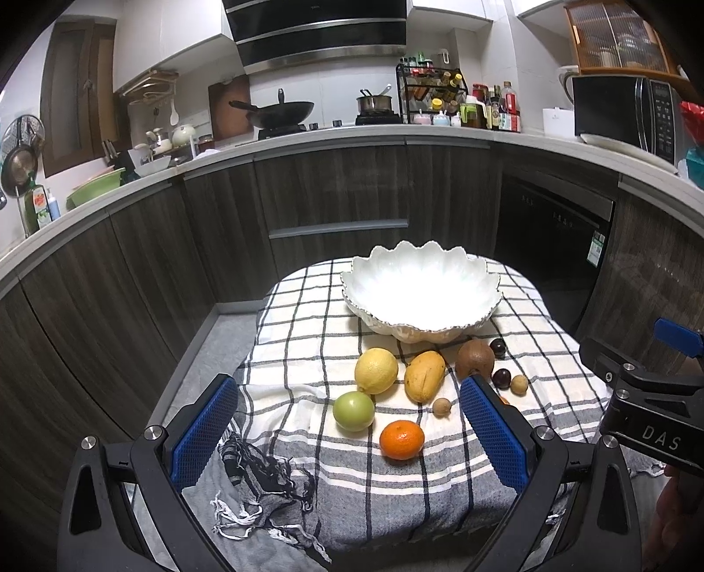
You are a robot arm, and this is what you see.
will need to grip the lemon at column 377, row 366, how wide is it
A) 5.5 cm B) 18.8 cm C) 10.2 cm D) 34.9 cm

A

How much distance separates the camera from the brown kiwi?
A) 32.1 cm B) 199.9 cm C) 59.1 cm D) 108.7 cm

A

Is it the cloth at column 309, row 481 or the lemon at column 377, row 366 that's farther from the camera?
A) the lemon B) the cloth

A

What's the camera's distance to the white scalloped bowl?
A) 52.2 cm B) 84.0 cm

A

